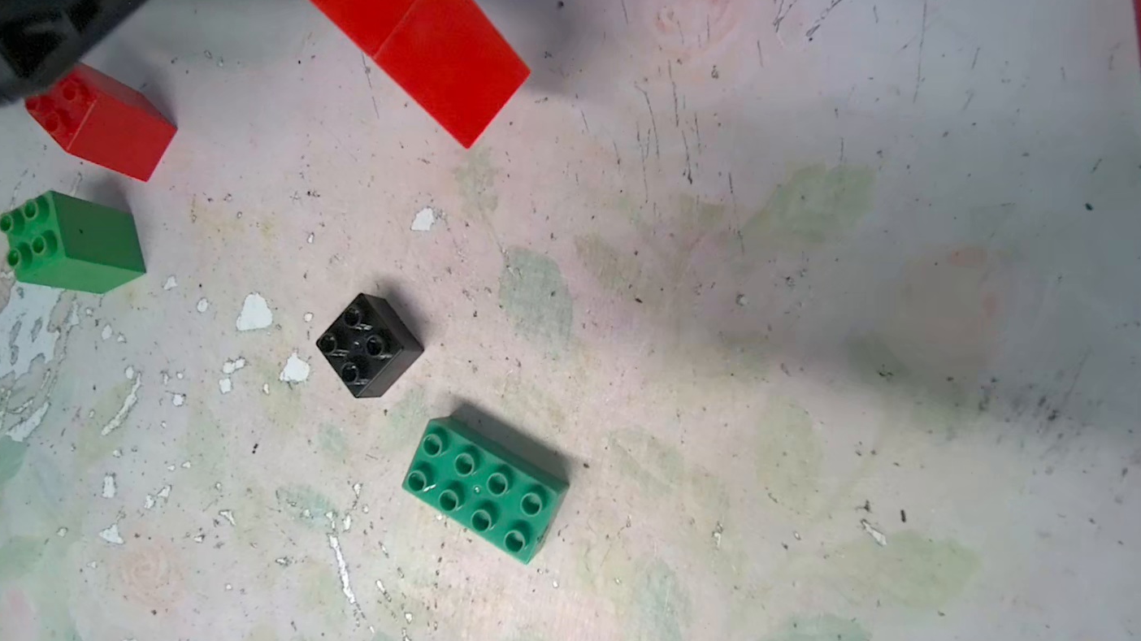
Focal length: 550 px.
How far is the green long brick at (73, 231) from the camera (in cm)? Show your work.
Physical size ≈ 4.2 cm
Edge pixels: (65, 288), (79, 199)
Size in pixels = √((79 - 65)² + (288 - 199)²) = 90 px
Distance from the camera = focal length × physical size / size in pixels = 550 × 4.2 / 90 = 25.7 cm
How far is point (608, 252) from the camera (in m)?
0.238
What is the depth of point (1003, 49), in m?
0.205
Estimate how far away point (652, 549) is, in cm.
23.3
